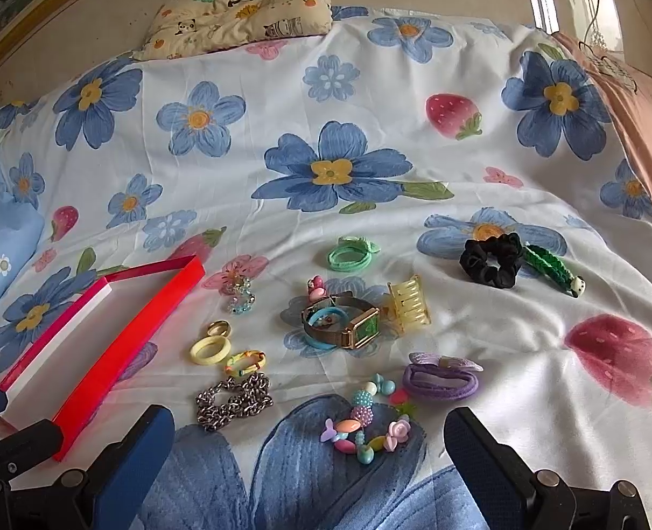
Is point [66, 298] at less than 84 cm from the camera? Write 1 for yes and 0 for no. 1
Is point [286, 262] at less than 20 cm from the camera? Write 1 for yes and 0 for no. 0
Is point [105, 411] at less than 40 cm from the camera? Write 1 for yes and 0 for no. 1
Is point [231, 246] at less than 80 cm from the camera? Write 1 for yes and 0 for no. 1
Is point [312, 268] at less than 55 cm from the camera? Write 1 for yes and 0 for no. 1
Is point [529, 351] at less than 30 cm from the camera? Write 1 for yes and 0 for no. 1
